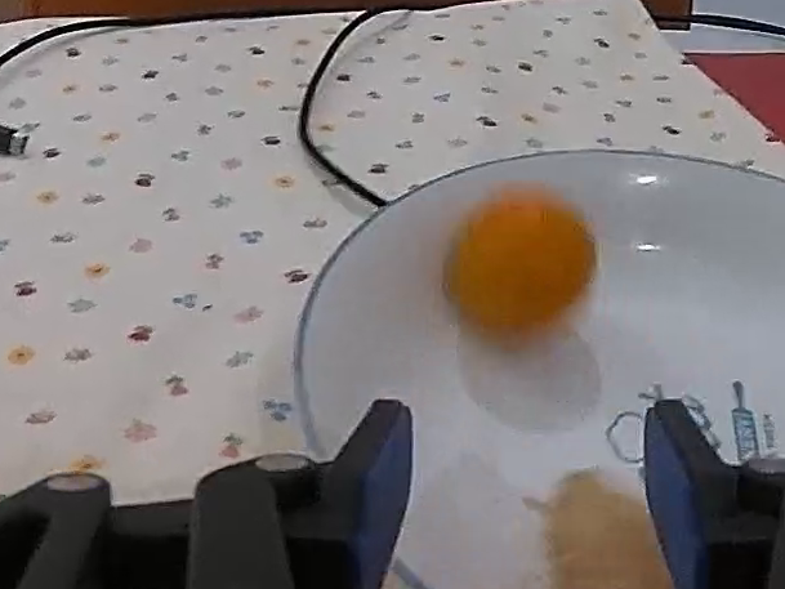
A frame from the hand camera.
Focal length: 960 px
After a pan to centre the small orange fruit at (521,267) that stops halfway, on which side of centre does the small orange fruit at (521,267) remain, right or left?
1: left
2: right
2
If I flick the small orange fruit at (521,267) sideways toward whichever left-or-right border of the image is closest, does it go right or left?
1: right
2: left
1
